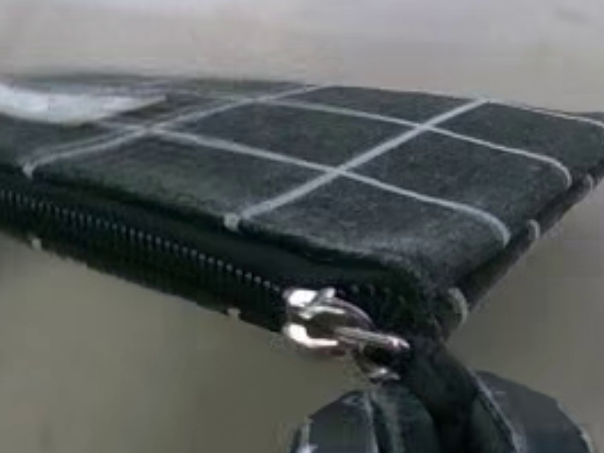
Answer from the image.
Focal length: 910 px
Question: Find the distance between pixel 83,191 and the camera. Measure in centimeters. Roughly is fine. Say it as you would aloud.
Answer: eleven centimetres

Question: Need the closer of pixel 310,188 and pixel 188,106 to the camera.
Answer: pixel 310,188

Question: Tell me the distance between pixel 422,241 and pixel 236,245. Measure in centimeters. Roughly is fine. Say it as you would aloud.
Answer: two centimetres

